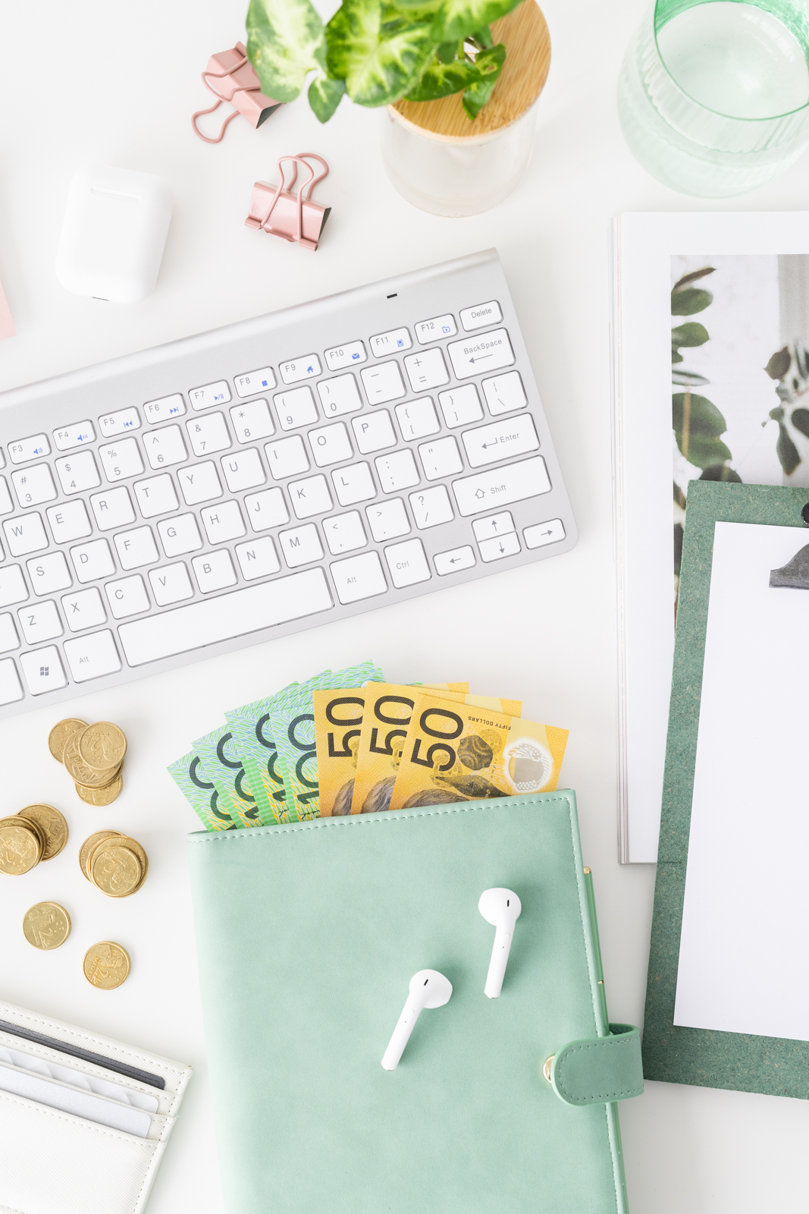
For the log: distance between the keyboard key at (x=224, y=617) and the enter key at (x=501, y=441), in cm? 13.2
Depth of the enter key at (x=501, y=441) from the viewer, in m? 0.446
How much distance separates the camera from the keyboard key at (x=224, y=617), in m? 0.448
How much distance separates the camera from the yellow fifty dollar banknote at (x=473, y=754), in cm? 44.2
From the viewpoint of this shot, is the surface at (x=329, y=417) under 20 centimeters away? no
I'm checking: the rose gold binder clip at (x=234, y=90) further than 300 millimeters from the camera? yes
